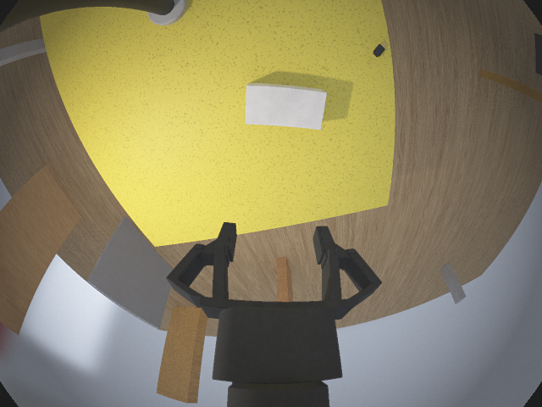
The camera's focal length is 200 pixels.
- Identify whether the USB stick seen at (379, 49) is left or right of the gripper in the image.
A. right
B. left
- A
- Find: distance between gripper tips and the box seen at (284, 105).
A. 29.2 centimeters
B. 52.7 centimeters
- A
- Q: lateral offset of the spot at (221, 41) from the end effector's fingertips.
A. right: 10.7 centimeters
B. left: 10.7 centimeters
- B
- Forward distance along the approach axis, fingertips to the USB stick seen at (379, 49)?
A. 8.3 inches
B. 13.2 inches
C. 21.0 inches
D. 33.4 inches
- B
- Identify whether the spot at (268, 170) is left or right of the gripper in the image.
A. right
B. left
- B
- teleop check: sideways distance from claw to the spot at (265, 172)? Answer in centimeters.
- Left: 1.9 centimeters.
